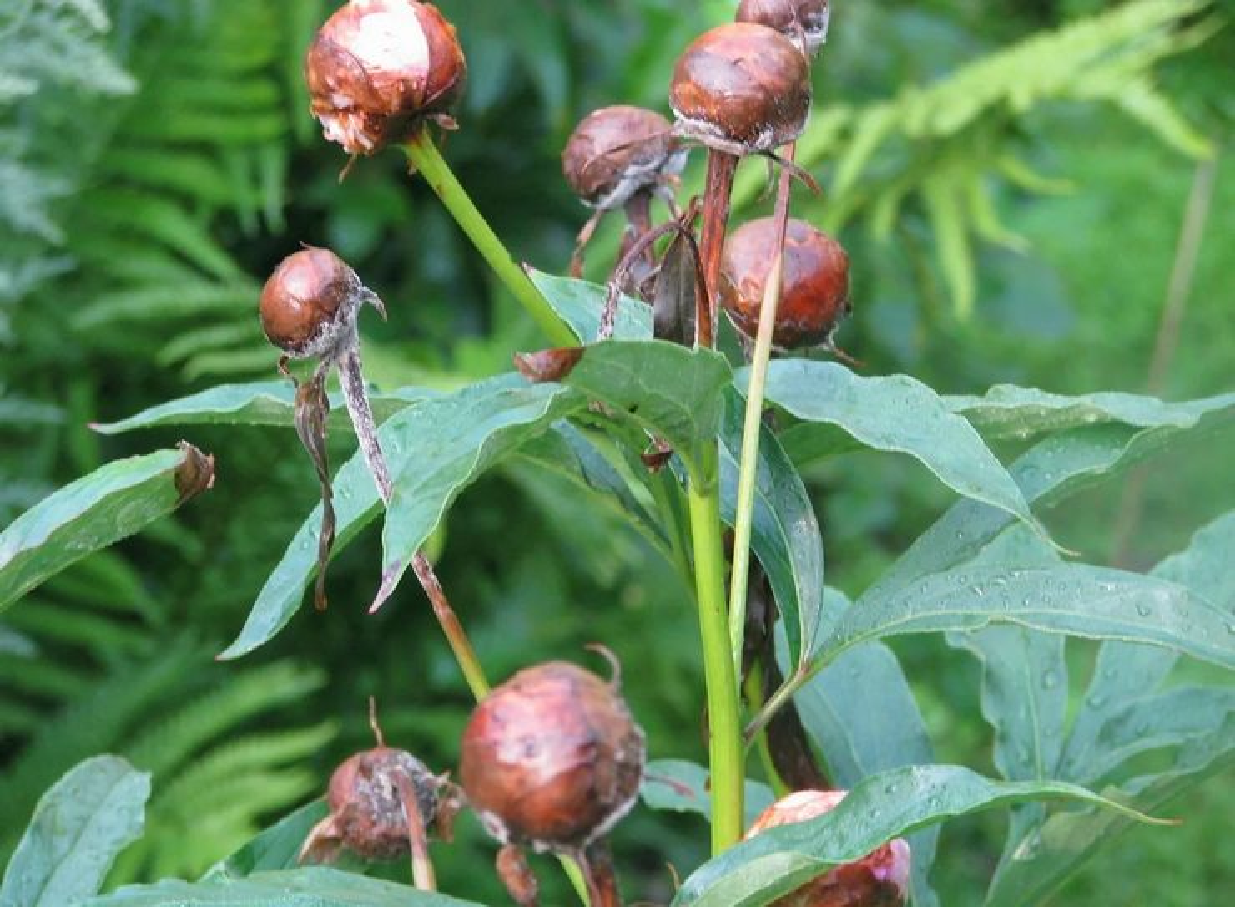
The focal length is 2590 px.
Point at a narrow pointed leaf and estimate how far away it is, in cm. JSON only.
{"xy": [401, 450], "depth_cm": 45.0}
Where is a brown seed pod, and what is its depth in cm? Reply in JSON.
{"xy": [551, 759], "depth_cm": 41.0}
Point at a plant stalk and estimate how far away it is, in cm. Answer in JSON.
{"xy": [755, 431], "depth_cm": 47.1}
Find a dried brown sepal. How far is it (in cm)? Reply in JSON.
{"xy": [317, 453], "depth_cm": 46.9}
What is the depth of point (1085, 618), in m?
0.47
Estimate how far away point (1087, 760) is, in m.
0.59
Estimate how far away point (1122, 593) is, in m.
0.47
